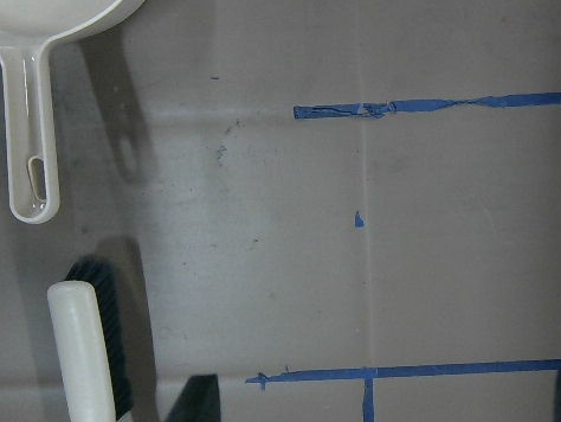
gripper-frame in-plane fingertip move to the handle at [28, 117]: 235 millimeters to the left and 85 millimeters up
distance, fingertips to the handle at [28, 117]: 345 millimeters
